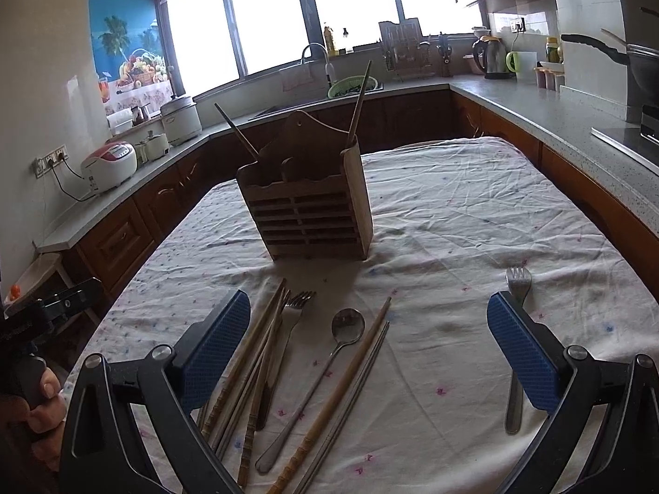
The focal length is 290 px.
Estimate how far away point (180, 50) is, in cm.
187.7
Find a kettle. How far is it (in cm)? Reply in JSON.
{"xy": [488, 46], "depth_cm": 126.0}
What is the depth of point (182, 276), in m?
0.39
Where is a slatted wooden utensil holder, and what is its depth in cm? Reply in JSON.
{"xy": [305, 193], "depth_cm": 32.4}
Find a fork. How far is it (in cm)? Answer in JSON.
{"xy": [292, 310], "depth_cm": 29.9}
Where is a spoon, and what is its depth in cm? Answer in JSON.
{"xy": [349, 325], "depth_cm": 25.3}
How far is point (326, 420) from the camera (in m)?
0.18
